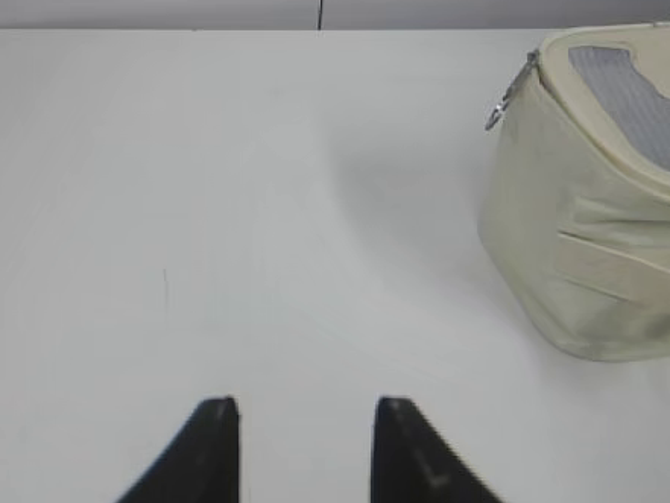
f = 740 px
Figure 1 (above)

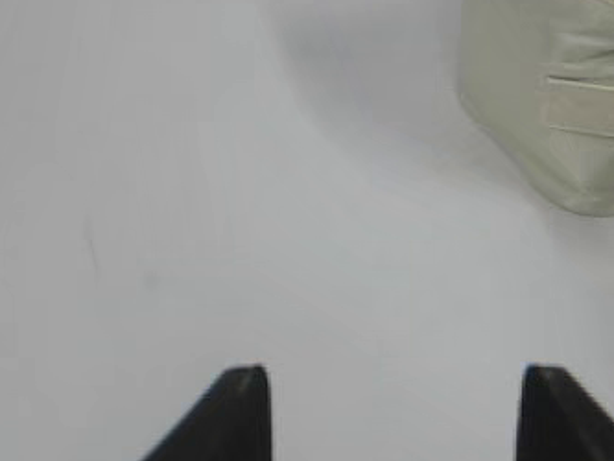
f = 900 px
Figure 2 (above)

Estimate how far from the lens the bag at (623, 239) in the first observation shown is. Roughly 36.7 cm.
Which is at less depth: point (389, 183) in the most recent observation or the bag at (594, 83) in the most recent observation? The bag at (594, 83) in the most recent observation.
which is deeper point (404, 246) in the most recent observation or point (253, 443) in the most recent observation My answer is point (404, 246) in the most recent observation.
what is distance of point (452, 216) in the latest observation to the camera 43.2 cm or so.
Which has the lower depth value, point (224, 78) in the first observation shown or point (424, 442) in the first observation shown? Point (424, 442) in the first observation shown is closest.
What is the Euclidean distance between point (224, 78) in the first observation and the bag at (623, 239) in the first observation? I'd say 34.3 cm.
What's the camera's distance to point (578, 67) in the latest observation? Point (578, 67) in the latest observation sits about 35.3 cm away.
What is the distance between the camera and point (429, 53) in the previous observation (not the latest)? Its depth is about 64.2 cm.
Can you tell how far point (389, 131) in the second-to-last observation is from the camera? About 56.0 cm.
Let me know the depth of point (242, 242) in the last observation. Around 42.6 cm.
